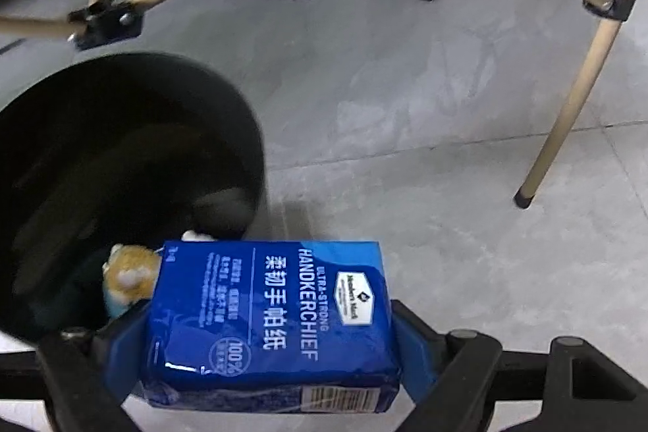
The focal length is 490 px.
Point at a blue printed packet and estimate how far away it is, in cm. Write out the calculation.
Location: (252, 326)
Endpoints: (147, 326), (391, 326)
Apparent size = 391 - 147 = 244 px
Actual size ≈ 6.4 cm
Depth = focal length * actual size / apparent size = 490 * 6.4 / 244 = 12.9 cm
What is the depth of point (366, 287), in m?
0.133
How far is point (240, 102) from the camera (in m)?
0.308
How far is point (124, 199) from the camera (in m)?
0.472
